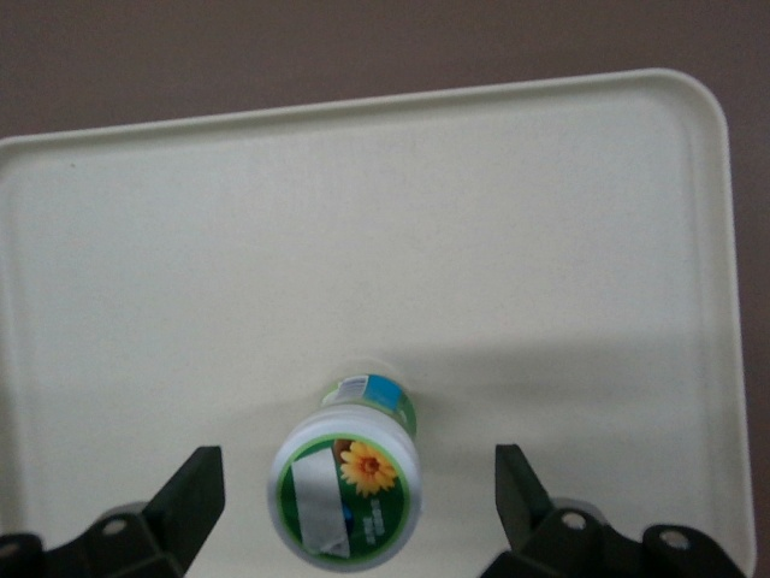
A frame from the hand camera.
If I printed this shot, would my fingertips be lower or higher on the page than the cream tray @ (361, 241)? Lower.
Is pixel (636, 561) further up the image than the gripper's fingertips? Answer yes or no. No.
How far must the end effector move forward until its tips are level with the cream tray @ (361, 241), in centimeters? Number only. 9.3
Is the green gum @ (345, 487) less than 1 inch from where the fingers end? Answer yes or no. Yes.
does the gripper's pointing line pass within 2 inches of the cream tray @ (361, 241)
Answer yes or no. No.
